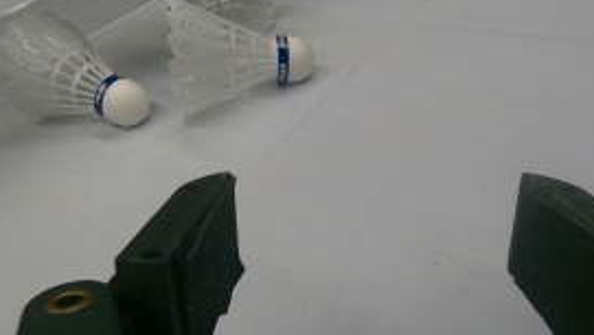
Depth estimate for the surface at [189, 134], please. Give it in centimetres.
26.1 cm
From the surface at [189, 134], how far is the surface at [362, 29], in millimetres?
138 mm
